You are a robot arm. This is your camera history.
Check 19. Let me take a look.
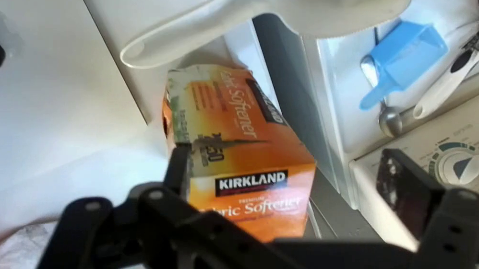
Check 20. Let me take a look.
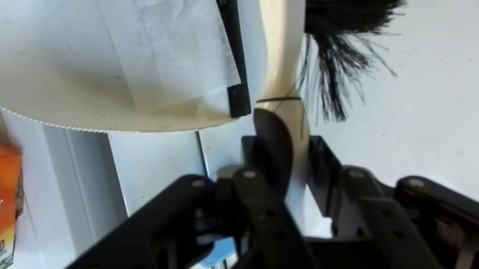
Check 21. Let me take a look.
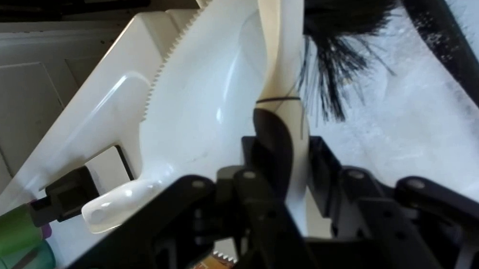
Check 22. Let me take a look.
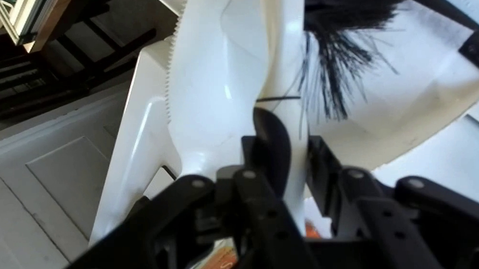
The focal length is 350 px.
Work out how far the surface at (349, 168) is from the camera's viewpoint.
136 mm
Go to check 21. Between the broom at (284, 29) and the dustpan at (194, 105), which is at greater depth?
The dustpan
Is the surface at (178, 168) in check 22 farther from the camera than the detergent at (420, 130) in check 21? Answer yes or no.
Yes
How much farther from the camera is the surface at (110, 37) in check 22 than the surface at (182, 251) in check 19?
1518 mm
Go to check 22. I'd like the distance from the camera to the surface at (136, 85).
438 mm
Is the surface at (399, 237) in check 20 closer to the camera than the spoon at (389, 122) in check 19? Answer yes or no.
Yes
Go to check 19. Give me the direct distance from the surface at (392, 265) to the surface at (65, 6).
328 mm
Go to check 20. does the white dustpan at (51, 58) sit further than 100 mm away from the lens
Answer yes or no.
Yes
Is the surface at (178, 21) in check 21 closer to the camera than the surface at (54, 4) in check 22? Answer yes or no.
Yes
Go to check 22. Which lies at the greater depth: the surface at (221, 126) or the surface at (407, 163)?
The surface at (221, 126)
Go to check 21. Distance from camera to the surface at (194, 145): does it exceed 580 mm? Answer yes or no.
No
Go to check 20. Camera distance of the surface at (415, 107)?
289 mm
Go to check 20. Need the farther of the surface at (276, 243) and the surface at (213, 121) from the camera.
The surface at (213, 121)
